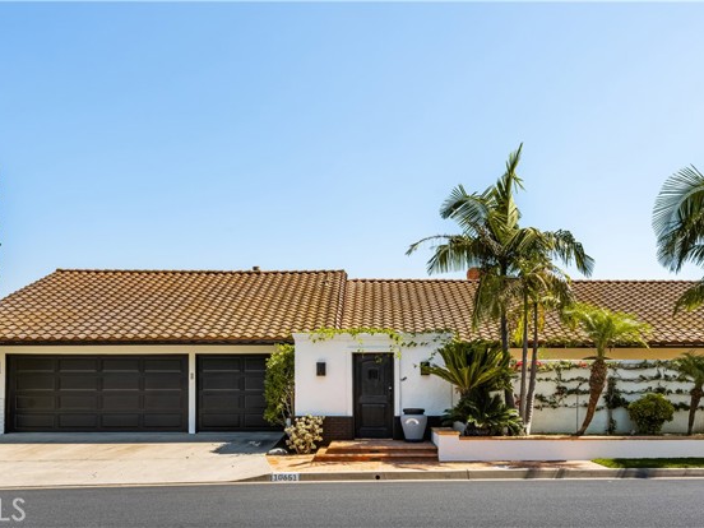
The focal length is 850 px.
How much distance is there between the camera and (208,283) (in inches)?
970

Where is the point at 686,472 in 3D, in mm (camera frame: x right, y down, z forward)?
(5328, 3320, 13273)

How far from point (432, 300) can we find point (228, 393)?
6980 mm

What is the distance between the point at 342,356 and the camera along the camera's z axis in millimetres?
16791

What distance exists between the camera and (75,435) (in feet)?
64.0

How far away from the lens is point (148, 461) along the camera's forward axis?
50.5ft

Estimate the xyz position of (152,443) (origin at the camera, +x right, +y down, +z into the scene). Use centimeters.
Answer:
(-412, 372, 1797)

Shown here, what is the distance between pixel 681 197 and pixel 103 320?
43.7 ft

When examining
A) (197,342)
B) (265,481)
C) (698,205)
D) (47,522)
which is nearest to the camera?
(47,522)

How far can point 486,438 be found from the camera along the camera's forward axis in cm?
1472

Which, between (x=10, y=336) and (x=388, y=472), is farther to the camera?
(x=10, y=336)

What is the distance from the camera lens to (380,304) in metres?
23.5

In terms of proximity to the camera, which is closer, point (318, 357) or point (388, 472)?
point (388, 472)

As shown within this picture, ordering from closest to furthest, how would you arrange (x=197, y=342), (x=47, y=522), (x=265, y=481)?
(x=47, y=522)
(x=265, y=481)
(x=197, y=342)

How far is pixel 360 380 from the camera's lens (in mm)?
16864

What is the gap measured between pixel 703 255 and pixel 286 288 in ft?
38.4

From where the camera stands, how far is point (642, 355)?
20.4 metres

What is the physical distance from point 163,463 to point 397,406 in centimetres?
453

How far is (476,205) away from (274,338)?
554cm

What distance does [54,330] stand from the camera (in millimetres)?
19642

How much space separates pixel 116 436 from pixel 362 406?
19.6 ft

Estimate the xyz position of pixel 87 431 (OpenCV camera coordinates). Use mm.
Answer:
(-6060, 3856, 19996)
